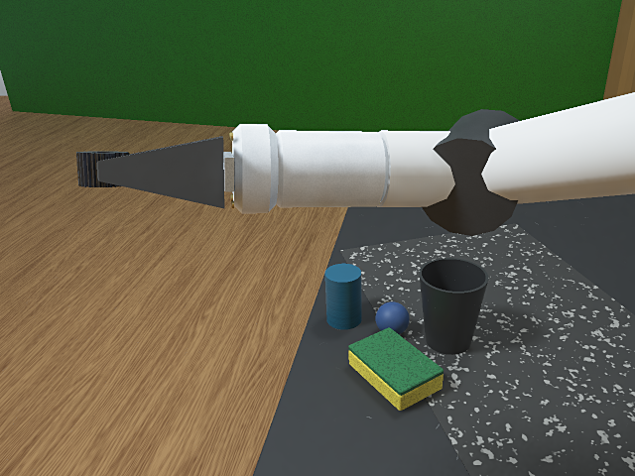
### Depth of pixel 279,315 from the viewer? Roughly is fine.
80 inches

### From this vantage point, how far off is the sponge seen at 396,368? Roughly is fine.
24 inches

### Distance of the cup seen at 451,307 from the lens? Roughly is fine.
25 inches

### depth from camera for pixel 350,310
Roughly is fine.
28 inches

